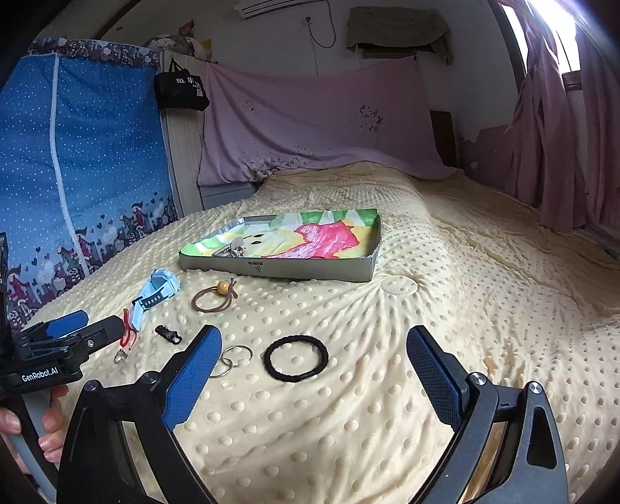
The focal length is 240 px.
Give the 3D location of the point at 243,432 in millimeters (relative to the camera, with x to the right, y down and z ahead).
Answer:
(-50, 127, 139)

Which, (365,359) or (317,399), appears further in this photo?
(365,359)

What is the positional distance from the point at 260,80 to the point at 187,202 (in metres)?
1.13

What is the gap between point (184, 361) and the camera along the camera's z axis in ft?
0.26

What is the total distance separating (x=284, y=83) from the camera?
4.833 ft

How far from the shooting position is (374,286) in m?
0.29

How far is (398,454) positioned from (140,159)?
142.9 centimetres

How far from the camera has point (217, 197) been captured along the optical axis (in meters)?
1.53

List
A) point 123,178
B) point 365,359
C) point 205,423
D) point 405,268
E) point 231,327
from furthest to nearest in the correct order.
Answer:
point 123,178
point 405,268
point 231,327
point 365,359
point 205,423

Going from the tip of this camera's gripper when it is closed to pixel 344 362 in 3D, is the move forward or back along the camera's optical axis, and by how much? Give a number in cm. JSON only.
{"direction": "forward", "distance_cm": 6.3}

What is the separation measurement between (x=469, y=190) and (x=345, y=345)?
1.20 meters

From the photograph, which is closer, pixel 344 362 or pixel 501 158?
pixel 344 362

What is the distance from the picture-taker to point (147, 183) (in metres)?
1.00

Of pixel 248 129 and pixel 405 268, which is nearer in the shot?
pixel 405 268

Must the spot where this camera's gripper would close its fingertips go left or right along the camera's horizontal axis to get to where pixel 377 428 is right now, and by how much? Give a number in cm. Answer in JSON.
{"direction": "right", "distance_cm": 4.5}

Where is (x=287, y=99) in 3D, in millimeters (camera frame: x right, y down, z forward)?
(-182, -1224, 1503)

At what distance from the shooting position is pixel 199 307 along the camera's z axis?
10.67 inches

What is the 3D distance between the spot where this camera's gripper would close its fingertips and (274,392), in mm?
83

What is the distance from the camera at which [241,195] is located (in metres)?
1.50

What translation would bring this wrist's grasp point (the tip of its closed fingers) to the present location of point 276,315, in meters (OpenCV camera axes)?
(-0.040, 0.023, 0.126)

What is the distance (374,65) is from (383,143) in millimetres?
680

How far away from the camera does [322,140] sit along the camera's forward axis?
149.7 cm

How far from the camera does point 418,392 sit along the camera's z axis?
155 millimetres

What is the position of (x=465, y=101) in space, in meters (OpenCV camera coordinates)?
(1.057, -1.099, 1.105)

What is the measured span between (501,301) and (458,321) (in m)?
0.16

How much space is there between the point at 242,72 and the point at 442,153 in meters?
1.71

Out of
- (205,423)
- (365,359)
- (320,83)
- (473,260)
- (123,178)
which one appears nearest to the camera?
(205,423)
